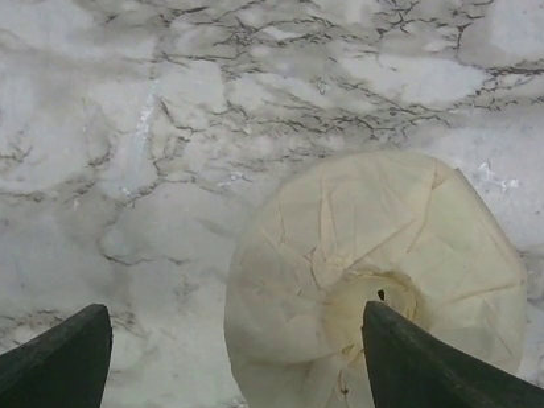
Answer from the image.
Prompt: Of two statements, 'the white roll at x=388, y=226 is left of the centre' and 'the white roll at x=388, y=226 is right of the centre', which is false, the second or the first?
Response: the first

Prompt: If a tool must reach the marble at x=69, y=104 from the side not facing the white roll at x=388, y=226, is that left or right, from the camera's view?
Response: left

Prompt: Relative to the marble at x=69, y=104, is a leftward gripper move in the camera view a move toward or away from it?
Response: toward

